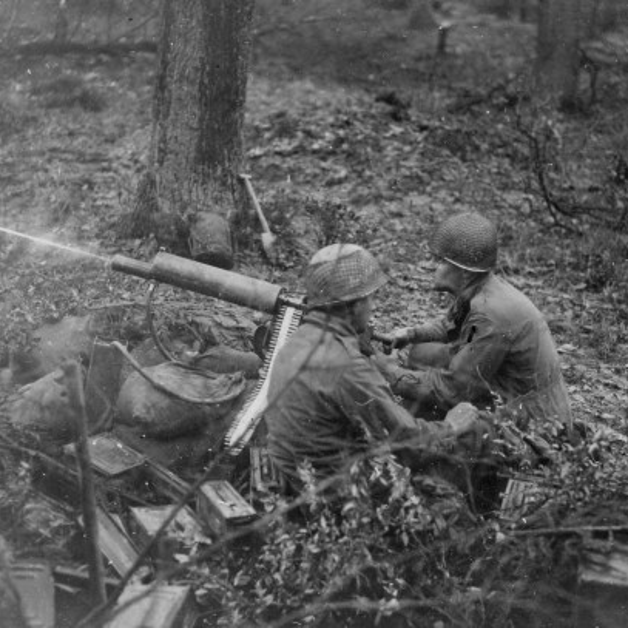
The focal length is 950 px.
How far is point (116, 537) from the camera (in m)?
4.871
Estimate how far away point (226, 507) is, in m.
4.828
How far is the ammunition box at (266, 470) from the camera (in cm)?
516.4
